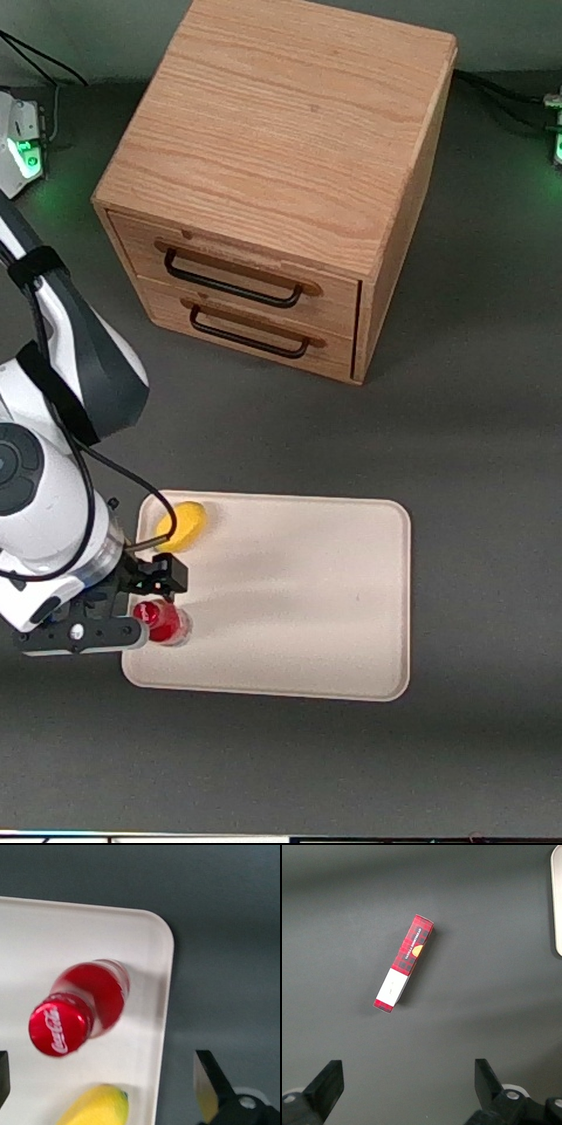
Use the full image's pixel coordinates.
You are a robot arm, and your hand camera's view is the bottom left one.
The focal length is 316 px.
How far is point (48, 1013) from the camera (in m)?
0.15
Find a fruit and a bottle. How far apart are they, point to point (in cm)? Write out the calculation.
Fruit: at (92, 1114), depth ≈ 27.9 cm
Bottle: at (82, 1006), depth ≈ 15.4 cm
Offset in the image plane ≈ 12.0 cm
Depth offset = 27.9 - 15.4 = 12.5 cm
Distance = sqrt(offset in the image plane^2 + depth offset^2) = sqrt(12.0^2 + 12.5^2) = 17.3 cm
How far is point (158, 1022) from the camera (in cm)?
31.9
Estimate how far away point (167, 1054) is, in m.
0.32
